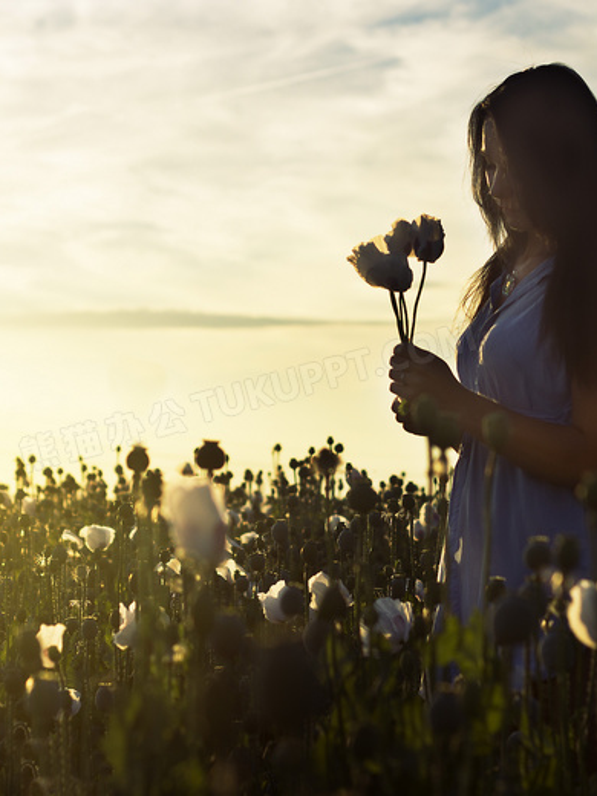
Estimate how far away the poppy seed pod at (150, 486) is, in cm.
259.4
